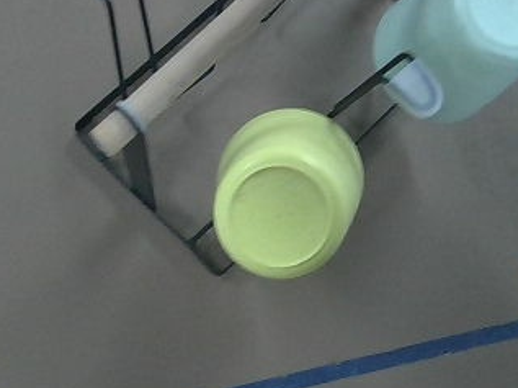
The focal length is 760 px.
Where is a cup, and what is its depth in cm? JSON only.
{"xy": [288, 192], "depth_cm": 32.7}
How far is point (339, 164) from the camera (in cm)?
34.6
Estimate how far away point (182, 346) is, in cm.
46.3
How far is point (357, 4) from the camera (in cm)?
52.2
